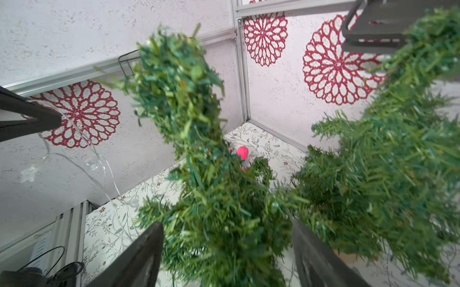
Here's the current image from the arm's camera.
**Question:** Estimate how far the blurred branch at pixel [223, 198] sits to the left or right of the gripper tips.
**Answer:** left 0.4 centimetres

**Question:** how much further does the gripper need to advance to be level with the blurred branch at pixel [223, 198]
a: 8.6 centimetres
b: 4.6 centimetres
c: 2.4 centimetres
**Answer:** c

